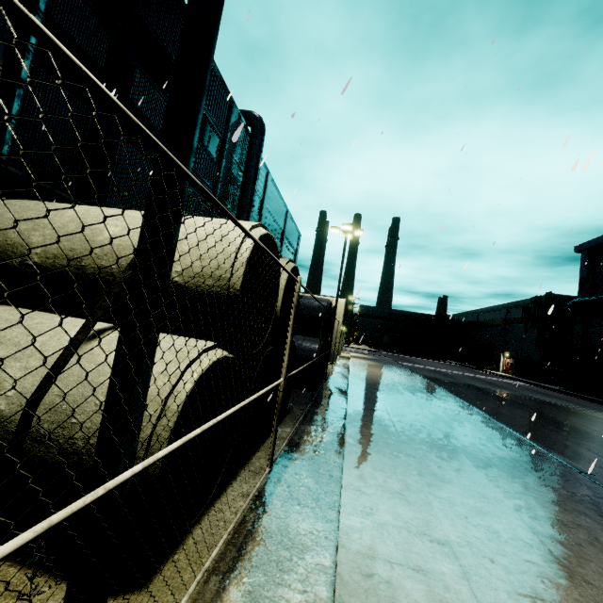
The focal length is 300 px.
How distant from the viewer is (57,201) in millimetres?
8953

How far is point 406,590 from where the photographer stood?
269cm

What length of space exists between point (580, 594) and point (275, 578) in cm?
300

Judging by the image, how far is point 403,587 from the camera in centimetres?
271

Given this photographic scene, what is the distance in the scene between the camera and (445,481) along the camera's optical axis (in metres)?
5.02

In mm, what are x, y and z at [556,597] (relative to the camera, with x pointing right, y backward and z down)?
(2429, -2873, 2824)

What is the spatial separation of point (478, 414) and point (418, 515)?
901cm

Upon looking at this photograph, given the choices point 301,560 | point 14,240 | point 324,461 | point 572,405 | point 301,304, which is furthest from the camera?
point 572,405

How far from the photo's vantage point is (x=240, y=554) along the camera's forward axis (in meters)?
3.00

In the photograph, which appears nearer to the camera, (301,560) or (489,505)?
(301,560)

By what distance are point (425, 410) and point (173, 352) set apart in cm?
978

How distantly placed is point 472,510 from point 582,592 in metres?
1.31

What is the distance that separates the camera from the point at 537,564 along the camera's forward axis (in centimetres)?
330

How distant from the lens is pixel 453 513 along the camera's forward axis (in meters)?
4.07

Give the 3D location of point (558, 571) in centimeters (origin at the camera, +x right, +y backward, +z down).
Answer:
(277, -325, 291)

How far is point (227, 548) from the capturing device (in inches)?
120

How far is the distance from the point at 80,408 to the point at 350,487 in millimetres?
3587

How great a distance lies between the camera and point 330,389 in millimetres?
12242

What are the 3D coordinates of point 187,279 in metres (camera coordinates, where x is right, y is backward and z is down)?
(-1.38, -3.64, -0.27)

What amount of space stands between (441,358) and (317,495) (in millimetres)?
63495

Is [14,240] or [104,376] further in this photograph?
[14,240]

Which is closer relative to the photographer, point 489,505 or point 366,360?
point 489,505

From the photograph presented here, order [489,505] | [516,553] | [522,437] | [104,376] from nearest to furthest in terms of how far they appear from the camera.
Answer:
[104,376], [516,553], [489,505], [522,437]
